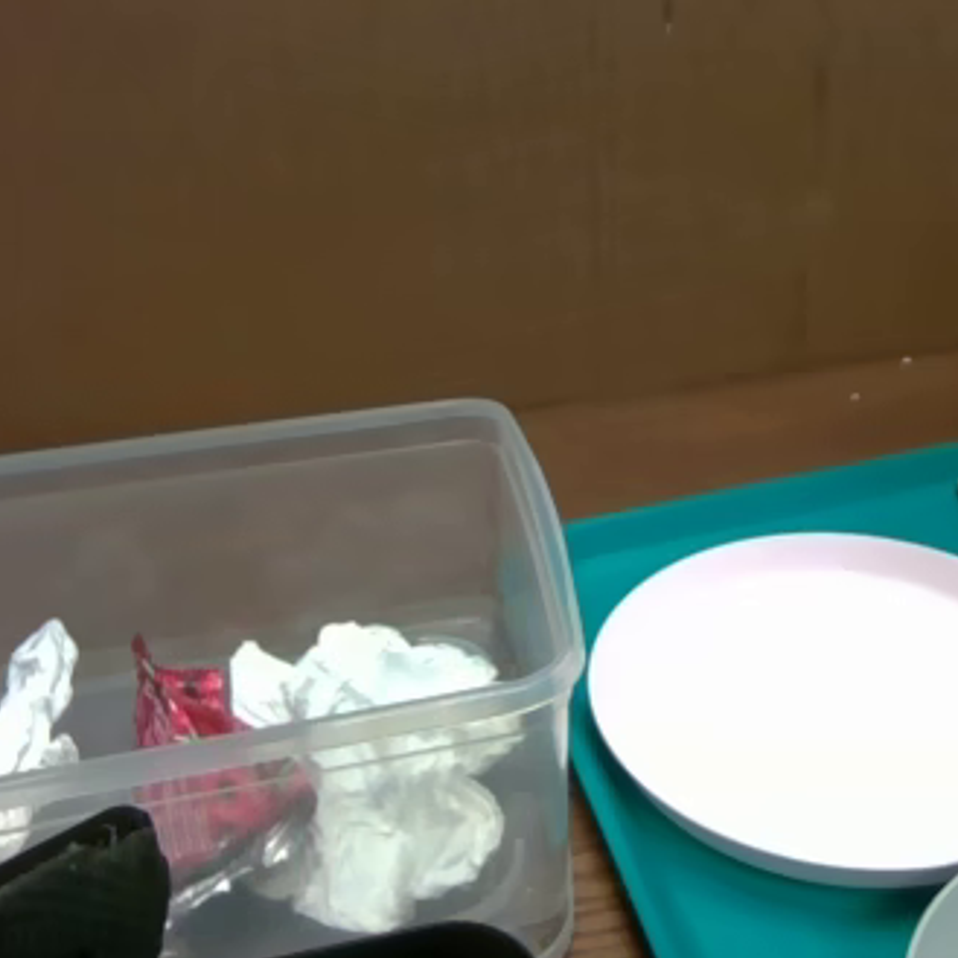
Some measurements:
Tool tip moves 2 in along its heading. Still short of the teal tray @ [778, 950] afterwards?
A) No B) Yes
B) Yes
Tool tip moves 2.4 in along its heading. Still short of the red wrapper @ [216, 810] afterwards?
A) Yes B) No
A) Yes
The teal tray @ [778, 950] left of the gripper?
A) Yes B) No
B) No
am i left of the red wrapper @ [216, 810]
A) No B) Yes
A) No
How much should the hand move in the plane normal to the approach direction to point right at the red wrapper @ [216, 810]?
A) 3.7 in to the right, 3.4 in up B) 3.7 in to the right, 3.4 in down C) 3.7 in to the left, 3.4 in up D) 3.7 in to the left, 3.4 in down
D) 3.7 in to the left, 3.4 in down
